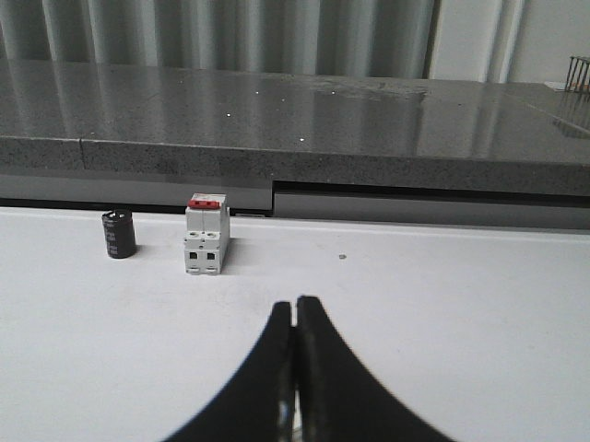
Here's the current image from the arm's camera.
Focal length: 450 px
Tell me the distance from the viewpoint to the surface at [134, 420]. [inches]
About 12 inches.
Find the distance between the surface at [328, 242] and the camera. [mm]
Estimated at 541 millimeters.
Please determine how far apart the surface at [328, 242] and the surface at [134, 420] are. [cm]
30 centimeters or so.
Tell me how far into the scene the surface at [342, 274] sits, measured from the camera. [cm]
Looks like 48 centimeters.
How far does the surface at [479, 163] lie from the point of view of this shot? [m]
About 0.54 meters from the camera.
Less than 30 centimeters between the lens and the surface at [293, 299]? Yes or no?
no
